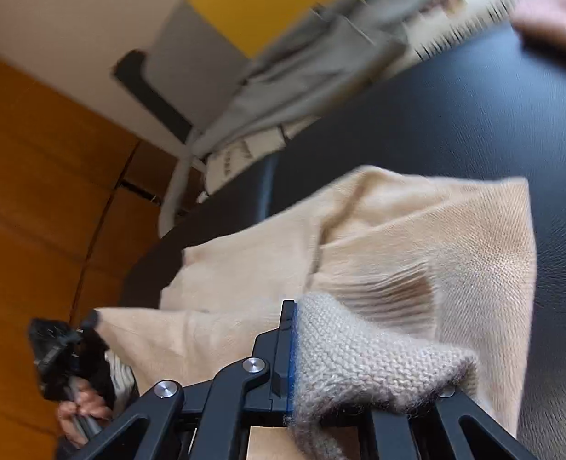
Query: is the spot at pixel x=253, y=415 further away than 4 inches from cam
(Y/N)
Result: N
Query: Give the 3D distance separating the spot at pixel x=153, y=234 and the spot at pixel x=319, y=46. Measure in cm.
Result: 112.0 centimeters or so.
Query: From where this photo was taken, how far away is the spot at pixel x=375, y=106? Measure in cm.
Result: Somewhere near 27.5 centimeters.
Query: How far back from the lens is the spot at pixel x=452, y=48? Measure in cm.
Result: Estimated at 21.7 centimeters.
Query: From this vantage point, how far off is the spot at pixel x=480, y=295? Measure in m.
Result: I'd estimate 0.120 meters.
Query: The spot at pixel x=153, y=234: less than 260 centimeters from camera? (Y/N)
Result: Y
